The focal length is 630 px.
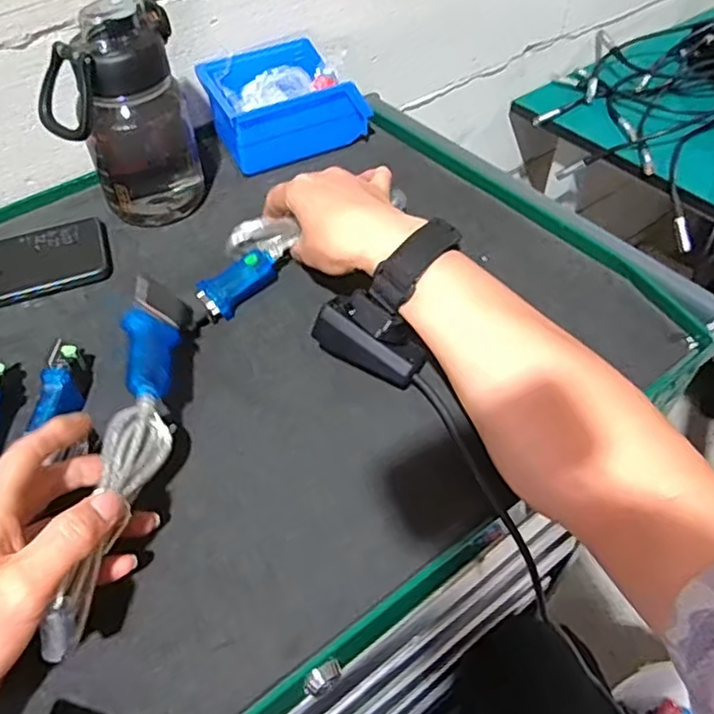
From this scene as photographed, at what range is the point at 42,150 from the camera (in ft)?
1.759

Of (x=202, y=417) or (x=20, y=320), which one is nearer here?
(x=202, y=417)

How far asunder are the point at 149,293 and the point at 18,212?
0.780 ft

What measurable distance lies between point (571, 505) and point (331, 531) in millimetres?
130

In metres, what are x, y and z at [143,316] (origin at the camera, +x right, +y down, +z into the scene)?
(-0.136, -0.026, 0.390)

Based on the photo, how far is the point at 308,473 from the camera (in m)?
0.386

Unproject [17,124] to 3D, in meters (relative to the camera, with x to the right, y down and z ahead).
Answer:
(-0.289, -0.198, 0.508)

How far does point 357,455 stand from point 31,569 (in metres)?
0.193

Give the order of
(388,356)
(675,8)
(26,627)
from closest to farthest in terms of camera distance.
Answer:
(26,627)
(388,356)
(675,8)

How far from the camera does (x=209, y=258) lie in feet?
1.690

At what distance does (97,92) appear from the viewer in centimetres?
45.7

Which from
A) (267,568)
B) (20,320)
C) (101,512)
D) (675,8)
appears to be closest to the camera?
(101,512)

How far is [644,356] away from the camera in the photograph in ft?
1.480

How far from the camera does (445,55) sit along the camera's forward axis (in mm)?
789

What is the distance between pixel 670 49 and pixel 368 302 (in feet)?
2.780

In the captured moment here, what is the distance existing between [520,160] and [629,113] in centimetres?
18.9

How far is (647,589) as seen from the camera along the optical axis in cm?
33.3

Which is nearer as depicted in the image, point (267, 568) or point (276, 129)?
point (267, 568)

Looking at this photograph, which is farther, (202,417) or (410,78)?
(410,78)

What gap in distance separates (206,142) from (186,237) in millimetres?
138

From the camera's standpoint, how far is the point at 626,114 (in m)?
0.884

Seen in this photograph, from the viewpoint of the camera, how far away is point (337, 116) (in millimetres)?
583

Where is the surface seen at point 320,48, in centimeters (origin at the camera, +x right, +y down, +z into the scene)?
(-3.9, -32.3, 64.5)
